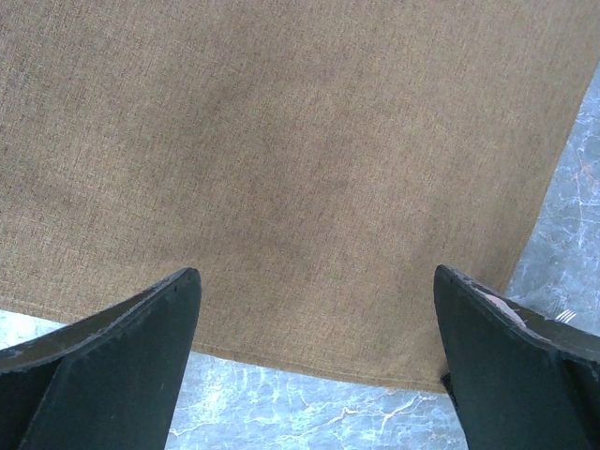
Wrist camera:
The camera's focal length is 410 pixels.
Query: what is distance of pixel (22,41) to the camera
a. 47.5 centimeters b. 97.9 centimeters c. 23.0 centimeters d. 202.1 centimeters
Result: c
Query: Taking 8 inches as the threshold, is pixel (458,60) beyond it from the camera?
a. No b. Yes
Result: b
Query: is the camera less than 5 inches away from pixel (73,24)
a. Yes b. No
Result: b
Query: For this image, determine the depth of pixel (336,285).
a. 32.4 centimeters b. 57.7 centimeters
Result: a
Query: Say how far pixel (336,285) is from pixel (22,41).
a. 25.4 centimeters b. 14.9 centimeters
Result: a
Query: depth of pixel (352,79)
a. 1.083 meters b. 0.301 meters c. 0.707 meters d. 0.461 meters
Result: b
